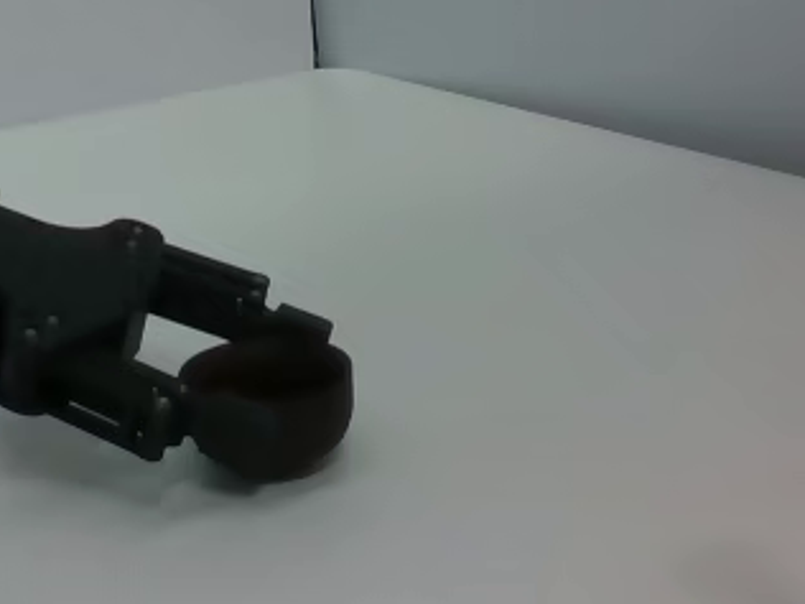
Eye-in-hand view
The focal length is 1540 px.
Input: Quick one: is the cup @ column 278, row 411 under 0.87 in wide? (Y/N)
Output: N
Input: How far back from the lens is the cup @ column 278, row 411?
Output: approx. 16.7 in
